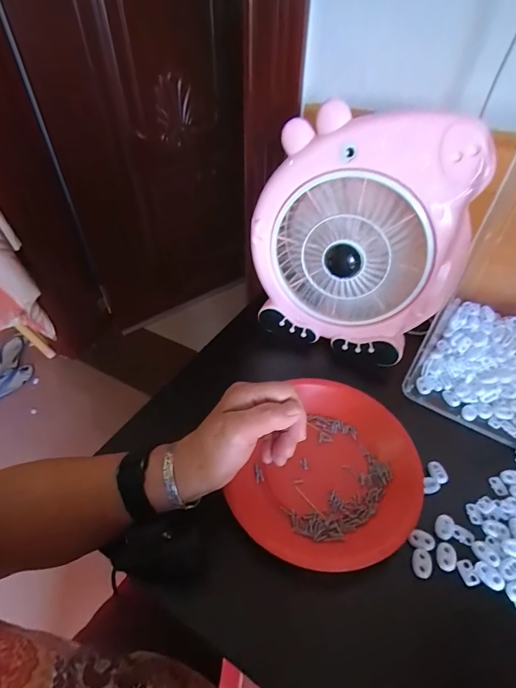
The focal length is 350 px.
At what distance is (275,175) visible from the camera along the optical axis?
15.79 inches

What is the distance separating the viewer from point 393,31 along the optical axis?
454mm

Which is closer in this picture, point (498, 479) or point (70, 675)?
point (70, 675)

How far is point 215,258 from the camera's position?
4.926 ft

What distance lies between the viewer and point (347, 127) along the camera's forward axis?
346 mm

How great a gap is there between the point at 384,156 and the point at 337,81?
0.677 feet

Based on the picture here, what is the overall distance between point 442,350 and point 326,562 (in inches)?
12.03

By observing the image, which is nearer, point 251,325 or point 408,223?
point 408,223

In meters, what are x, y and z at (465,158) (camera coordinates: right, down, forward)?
(0.191, -0.171, 0.327)

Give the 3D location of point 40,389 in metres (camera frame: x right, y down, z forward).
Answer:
(-0.857, 0.177, 1.394)

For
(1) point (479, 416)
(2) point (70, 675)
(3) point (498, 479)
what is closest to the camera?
(2) point (70, 675)

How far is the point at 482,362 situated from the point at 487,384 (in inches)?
1.12

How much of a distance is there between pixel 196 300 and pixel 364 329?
1344 mm

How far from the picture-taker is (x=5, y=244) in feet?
3.355

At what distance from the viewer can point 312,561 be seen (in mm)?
296

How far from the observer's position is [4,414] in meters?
1.327

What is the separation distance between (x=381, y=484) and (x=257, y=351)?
239 mm

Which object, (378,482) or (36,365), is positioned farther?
(36,365)

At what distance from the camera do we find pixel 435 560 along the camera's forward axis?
0.315 m

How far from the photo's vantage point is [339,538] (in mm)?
320

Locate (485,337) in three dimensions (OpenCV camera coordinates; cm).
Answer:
(29.2, -0.9, 45.5)

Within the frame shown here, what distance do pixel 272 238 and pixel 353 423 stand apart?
0.244 meters

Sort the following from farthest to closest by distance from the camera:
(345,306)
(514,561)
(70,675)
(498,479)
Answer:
(345,306), (498,479), (514,561), (70,675)
